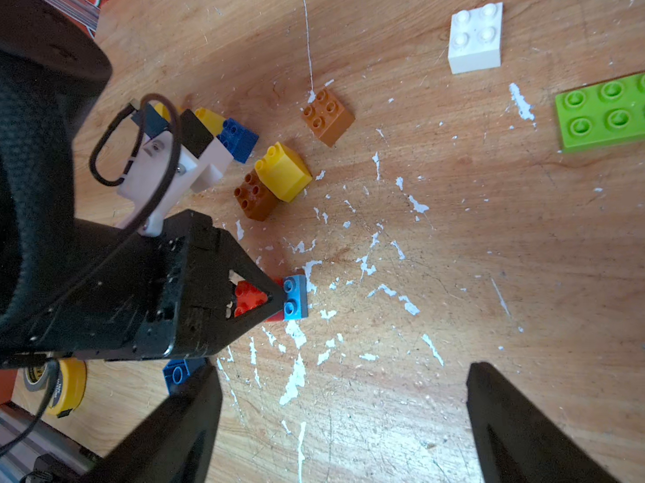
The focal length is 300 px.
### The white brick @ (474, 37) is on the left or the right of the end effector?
Right.

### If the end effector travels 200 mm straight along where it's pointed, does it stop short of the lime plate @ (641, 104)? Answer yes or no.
No.

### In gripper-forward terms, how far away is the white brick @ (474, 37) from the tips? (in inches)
6.4 in.

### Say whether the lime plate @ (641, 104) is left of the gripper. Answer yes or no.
No.

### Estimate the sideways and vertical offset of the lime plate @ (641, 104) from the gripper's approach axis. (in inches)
Right: 6.1 in and up: 2.5 in.

